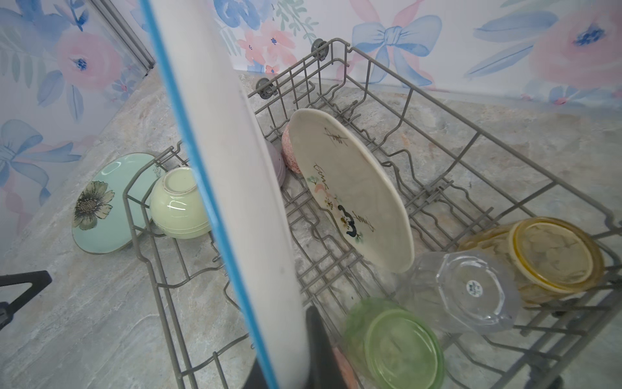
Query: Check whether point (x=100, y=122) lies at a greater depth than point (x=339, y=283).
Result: yes
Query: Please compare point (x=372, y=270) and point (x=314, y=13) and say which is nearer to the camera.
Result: Point (x=372, y=270) is in front.
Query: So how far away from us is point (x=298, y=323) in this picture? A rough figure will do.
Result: Close to 6 centimeters.
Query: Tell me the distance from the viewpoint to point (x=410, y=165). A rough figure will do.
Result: 34 centimeters, roughly.
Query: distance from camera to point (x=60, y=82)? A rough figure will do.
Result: Its depth is about 52 centimeters.
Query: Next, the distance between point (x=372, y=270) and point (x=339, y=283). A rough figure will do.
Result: ~5 centimeters
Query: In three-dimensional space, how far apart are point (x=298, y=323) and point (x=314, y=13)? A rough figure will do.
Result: About 48 centimeters apart.
